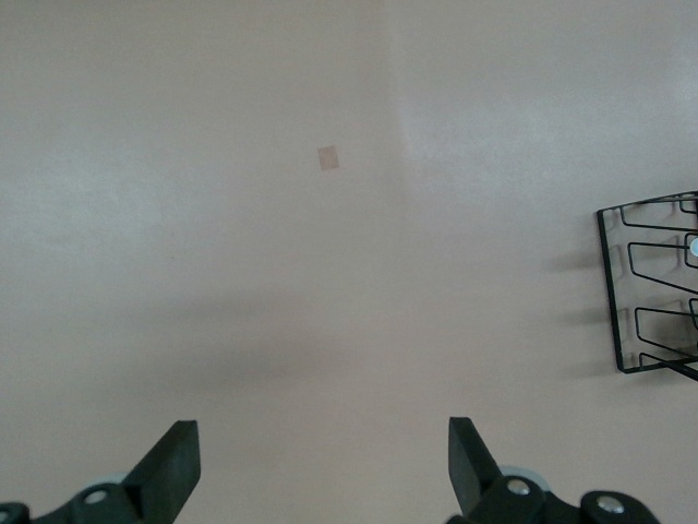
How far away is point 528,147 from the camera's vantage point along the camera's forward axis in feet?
1.794

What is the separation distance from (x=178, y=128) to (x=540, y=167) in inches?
18.88

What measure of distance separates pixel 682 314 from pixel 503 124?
352 mm

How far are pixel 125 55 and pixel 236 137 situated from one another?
0.178 metres

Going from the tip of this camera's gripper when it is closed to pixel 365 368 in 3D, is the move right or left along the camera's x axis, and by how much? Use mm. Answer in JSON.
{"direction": "right", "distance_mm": 29}

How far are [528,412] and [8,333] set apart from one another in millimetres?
743

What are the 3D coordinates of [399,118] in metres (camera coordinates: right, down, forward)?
(0.061, -0.192, 0.548)

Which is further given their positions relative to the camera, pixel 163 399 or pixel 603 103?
pixel 163 399

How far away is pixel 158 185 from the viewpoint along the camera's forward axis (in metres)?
0.567

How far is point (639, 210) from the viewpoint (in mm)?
551

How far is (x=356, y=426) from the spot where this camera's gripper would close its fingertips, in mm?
462

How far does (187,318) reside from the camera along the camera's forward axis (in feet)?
1.923

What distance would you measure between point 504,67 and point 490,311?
318 millimetres

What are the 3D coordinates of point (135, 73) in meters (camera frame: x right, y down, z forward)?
(-0.285, -0.254, 0.551)

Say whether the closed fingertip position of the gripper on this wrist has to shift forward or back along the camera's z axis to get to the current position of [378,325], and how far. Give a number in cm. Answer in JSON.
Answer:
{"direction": "forward", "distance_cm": 41.5}

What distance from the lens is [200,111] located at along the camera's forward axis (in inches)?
21.83

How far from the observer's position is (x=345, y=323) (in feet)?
1.903

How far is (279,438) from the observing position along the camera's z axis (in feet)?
1.973

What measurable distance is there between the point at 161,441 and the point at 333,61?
521 mm

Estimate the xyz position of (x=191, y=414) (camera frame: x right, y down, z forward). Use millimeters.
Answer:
(-230, 211, 601)

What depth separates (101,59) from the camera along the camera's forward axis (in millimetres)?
551

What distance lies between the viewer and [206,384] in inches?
23.46

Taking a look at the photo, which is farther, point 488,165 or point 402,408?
point 402,408

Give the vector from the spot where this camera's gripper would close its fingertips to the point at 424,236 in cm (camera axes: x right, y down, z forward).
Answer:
(10.7, -10.3, 40.0)
